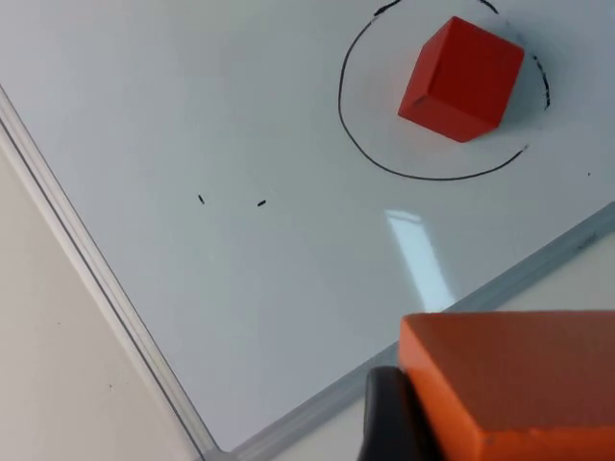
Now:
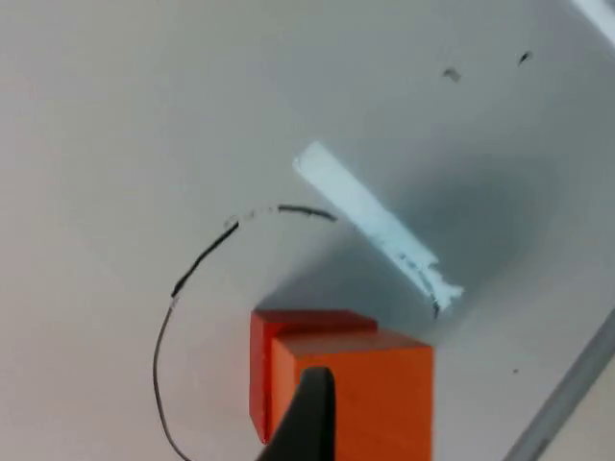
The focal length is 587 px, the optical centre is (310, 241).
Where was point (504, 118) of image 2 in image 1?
out of view
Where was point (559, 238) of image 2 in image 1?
out of view
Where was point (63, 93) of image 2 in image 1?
out of view
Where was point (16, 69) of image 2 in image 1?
out of view
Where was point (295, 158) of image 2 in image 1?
out of view
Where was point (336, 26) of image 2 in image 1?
out of view
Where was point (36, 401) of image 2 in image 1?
[258, 55]
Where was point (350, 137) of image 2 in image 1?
out of view
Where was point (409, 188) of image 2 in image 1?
[551, 18]
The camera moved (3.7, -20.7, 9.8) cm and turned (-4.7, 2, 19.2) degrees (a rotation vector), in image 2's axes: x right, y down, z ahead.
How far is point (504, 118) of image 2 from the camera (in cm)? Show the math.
In image 1: out of view, so can't triangulate
Estimated depth ≈ 31.9 cm
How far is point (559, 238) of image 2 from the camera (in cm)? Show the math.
In image 1: out of view, so can't triangulate
Estimated depth ≈ 32.7 cm
